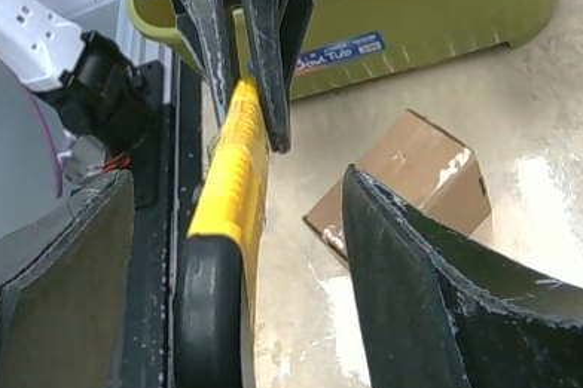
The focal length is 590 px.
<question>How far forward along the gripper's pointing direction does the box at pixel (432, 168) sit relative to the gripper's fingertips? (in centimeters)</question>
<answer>Roughly 13.7 cm</answer>
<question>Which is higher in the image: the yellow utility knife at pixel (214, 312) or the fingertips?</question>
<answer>The fingertips</answer>
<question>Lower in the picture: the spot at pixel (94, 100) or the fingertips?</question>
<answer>The fingertips</answer>
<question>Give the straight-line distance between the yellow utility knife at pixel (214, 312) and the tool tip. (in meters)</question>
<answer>Roughly 0.071 m</answer>
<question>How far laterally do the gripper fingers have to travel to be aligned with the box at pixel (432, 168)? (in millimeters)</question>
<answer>128 mm to the right</answer>
